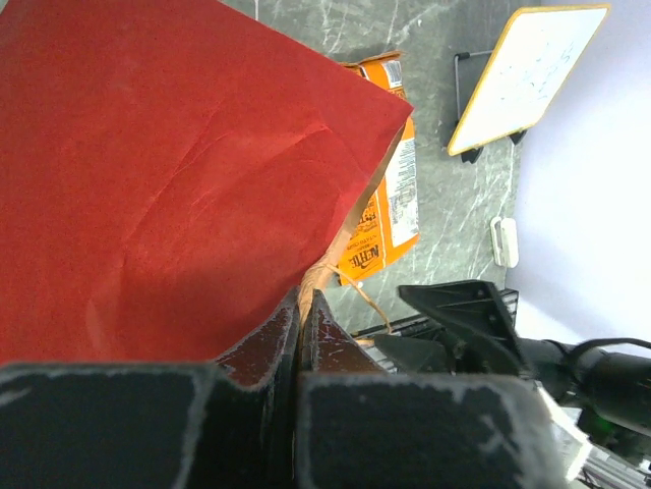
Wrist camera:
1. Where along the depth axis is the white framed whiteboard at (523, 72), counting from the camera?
23.0 in
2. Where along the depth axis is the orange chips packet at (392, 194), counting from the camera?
22.3 in
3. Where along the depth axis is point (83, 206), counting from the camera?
6.5 in
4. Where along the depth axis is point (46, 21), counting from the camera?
7.2 in
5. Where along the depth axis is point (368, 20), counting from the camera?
20.2 in
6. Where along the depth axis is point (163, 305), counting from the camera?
6.2 in
